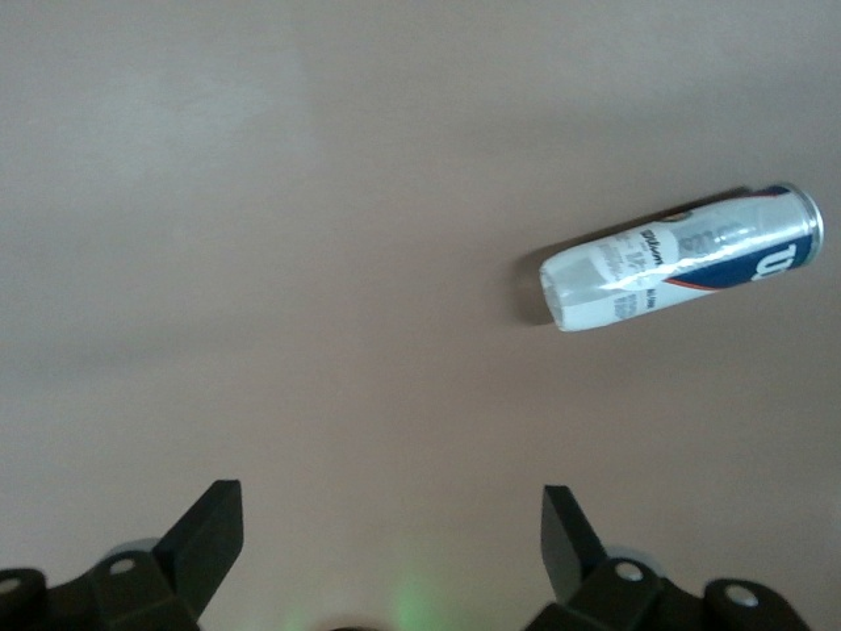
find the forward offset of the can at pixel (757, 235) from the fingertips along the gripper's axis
About 253 mm.
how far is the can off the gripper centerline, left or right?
Right 277 mm.
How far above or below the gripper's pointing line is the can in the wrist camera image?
Up 109 mm.
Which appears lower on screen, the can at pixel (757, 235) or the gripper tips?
The gripper tips.
